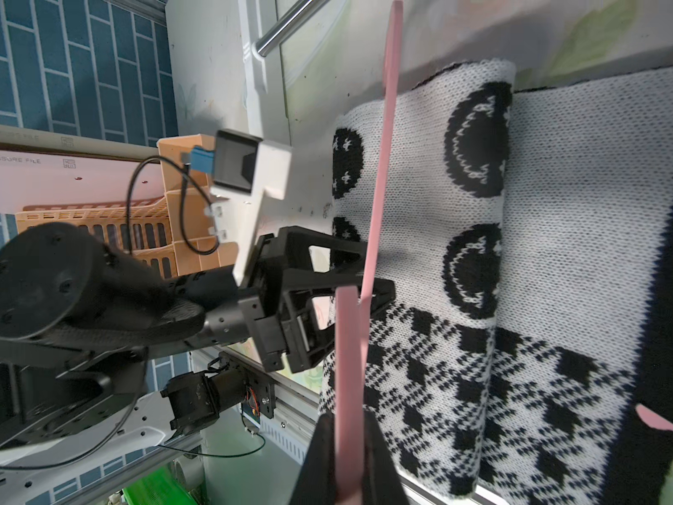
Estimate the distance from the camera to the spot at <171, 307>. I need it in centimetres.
The camera is 20.3 cm from the spot at <171, 307>.

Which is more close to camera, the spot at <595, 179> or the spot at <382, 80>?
The spot at <595, 179>, I think.

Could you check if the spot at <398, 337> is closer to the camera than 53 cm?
yes

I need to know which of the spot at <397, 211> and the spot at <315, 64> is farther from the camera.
That would be the spot at <315, 64>.

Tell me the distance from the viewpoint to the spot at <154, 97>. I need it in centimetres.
Looks like 70.1 cm.

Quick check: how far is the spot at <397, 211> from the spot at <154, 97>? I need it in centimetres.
approx 74.9 cm

